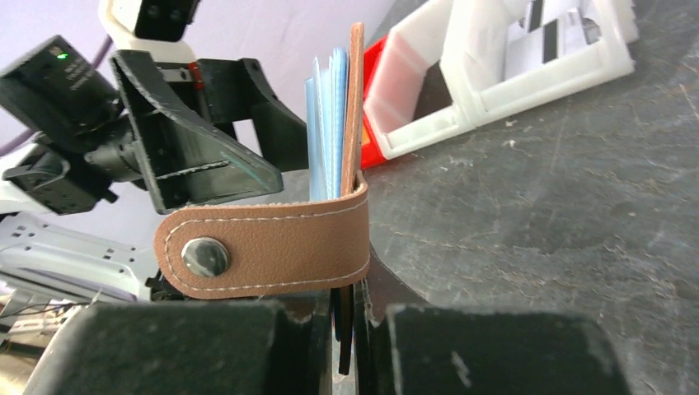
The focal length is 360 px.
Need the closer of the spot at 219,20 and the spot at 181,190 to the camera. -> the spot at 181,190
Need the closer of the spot at 369,144 and the spot at 396,296 to the camera. -> the spot at 396,296
Need the closer of the spot at 28,281 and the spot at 419,101 to the camera. -> the spot at 419,101
how far apart the spot at 419,101 and the spot at 219,20
In millimetres, please. Roughly is fine. Spell it out. -> four hundred eighty-nine millimetres
Range to the spot at 238,240 in millimetres? Roughly is fine. Spell it out. -> seventy-two millimetres
